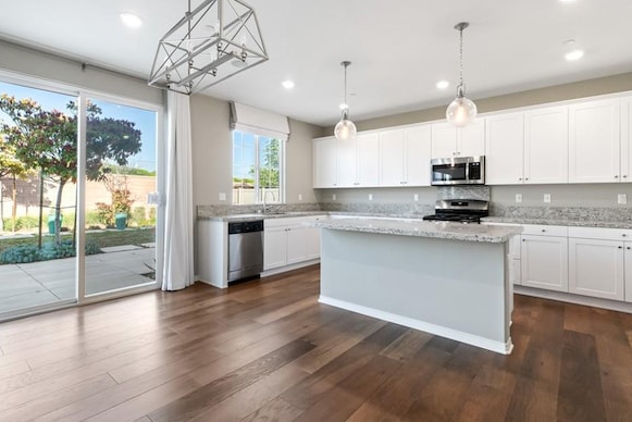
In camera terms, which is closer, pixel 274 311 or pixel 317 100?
pixel 274 311

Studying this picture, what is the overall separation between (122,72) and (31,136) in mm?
1218

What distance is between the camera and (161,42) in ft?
6.72

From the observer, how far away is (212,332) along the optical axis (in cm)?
289

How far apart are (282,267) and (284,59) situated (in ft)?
10.3

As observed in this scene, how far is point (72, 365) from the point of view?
2.31 metres

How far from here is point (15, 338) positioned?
2.74 m

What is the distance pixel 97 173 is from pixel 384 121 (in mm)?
4615

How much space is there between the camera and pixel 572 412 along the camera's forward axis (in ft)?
6.02

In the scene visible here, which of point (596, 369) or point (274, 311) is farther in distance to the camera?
point (274, 311)

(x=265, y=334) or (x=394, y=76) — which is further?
(x=394, y=76)

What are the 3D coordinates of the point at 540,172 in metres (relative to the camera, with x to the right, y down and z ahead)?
(2.93, -0.50, 4.15)

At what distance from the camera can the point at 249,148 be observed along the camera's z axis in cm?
546

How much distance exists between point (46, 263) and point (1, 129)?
1435 mm

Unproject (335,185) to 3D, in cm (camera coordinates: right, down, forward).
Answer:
(38, -50, 622)

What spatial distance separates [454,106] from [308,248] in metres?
3.56

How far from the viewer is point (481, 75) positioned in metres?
3.88

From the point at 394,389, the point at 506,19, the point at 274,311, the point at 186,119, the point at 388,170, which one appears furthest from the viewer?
the point at 388,170

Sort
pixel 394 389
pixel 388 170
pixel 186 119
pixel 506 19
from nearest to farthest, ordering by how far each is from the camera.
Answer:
1. pixel 394 389
2. pixel 506 19
3. pixel 186 119
4. pixel 388 170

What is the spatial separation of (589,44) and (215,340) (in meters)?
4.47

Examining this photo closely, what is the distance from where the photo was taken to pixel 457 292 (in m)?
2.74

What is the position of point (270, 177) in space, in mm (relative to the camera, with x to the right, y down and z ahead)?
(-842, -609, 5805)

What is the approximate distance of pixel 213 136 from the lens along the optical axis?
4.82 meters
